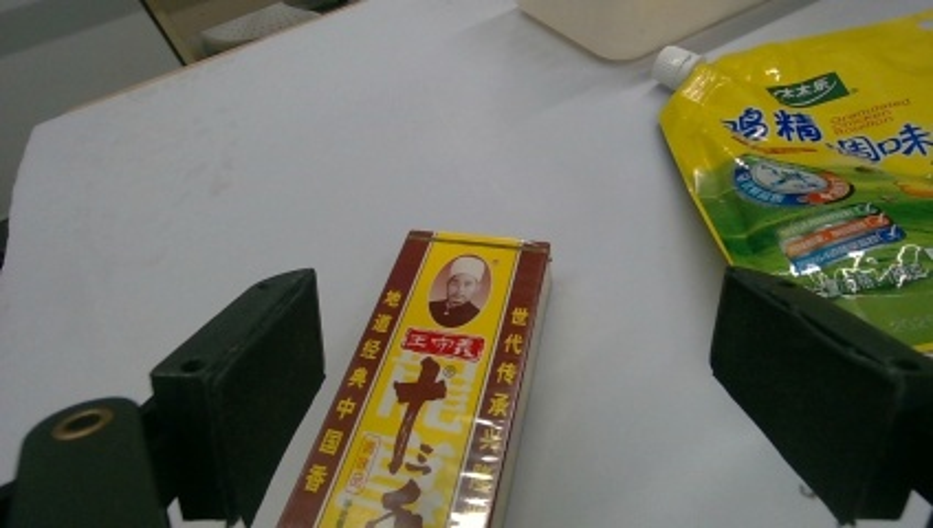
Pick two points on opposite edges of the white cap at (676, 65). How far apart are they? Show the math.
Physical size ≈ 2.0 cm
Edges: (660, 51), (686, 75)
Size in the image = √((686 - 660)² + (75 - 51)²) = 35 px
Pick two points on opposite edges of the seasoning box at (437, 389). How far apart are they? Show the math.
Physical size ≈ 5.9 cm
Edges: (347, 372), (524, 406)
Size in the image = √((524 - 347)² + (406 - 372)²) = 180 px
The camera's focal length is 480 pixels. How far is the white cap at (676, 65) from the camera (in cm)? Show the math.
Distance from the camera = focal length · physical size / size in the image = 480 · 2.0 / 35 = 27.4 cm
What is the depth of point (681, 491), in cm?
14.4
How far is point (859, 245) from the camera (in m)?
0.16
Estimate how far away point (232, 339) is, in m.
0.07
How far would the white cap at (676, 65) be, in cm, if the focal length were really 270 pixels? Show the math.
Distance from the camera = focal length · physical size / size in the image = 270 · 2.0 / 35 = 15.4 cm
